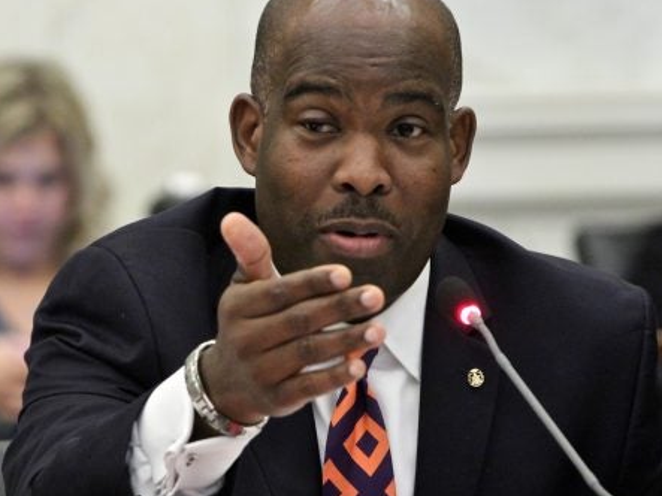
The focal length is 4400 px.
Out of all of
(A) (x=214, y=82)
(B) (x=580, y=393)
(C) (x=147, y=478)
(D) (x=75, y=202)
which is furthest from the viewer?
(A) (x=214, y=82)

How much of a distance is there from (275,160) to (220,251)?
407 mm

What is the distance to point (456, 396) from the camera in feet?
16.7

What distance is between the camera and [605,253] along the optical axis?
9994mm

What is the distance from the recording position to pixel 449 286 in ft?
15.2

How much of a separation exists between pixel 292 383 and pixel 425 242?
1.00 m

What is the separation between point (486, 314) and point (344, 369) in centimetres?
130

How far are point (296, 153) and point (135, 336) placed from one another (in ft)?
1.02

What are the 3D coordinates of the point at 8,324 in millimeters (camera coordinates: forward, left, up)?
(9414, 689, -164)

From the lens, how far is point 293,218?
15.9ft

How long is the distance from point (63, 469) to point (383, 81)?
593 millimetres

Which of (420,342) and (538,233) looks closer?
(420,342)

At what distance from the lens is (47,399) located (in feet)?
16.1

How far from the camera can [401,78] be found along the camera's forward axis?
4.79 meters

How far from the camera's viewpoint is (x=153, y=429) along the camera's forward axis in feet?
14.3

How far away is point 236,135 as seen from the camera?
5220 mm

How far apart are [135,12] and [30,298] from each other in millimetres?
2273

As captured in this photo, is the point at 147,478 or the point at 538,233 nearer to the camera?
the point at 147,478

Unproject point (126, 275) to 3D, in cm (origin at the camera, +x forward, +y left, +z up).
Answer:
(504, 23, -3)

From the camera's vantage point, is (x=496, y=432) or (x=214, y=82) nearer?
(x=496, y=432)

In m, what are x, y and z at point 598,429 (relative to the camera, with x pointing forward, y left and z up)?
(5.20, -0.32, -0.21)

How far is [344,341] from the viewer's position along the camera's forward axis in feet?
12.9

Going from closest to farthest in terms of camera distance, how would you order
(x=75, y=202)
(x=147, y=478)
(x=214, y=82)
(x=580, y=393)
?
1. (x=147, y=478)
2. (x=580, y=393)
3. (x=75, y=202)
4. (x=214, y=82)
